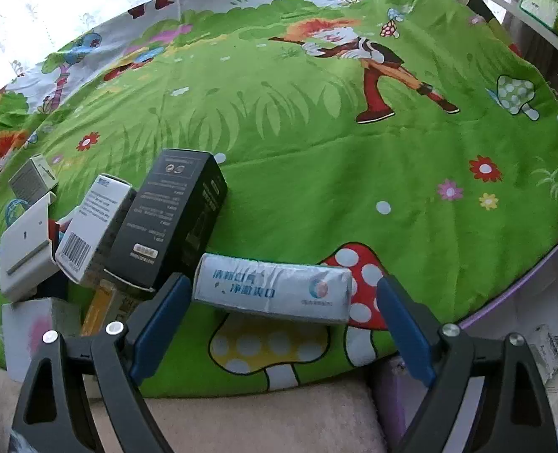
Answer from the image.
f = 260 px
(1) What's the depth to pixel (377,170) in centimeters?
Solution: 16.8
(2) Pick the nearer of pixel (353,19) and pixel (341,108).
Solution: pixel (341,108)
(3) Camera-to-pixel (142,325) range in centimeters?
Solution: 7.5
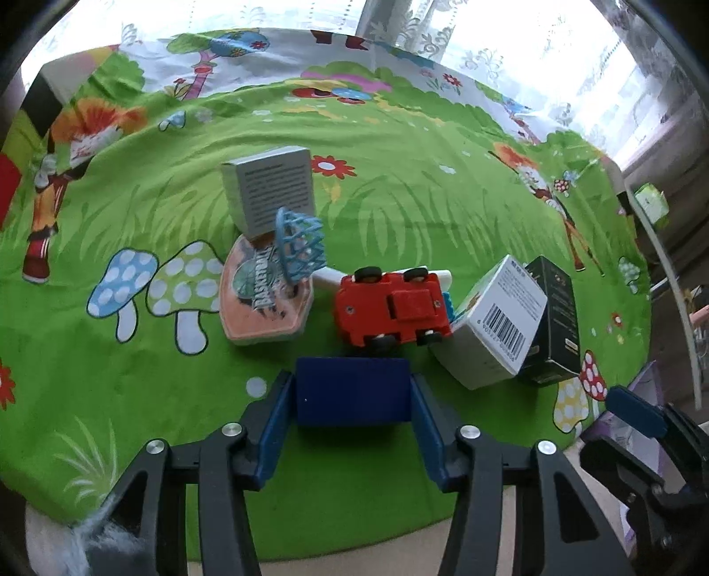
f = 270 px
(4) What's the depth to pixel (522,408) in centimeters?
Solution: 14.8
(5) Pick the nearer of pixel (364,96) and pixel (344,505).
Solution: pixel (344,505)
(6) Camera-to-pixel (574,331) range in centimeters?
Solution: 13.8
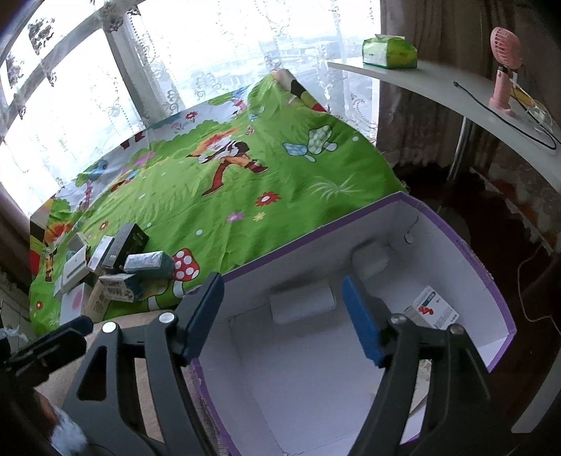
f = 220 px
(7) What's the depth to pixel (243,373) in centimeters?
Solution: 23.6
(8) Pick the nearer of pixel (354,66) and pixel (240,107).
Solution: pixel (354,66)
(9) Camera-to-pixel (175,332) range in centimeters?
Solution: 6.9
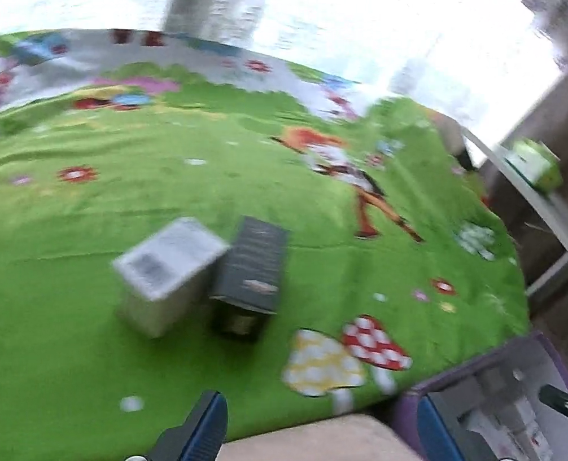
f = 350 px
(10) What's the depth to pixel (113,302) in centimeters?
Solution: 21.1
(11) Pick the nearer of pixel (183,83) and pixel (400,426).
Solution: pixel (400,426)
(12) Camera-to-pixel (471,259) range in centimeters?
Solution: 40.3
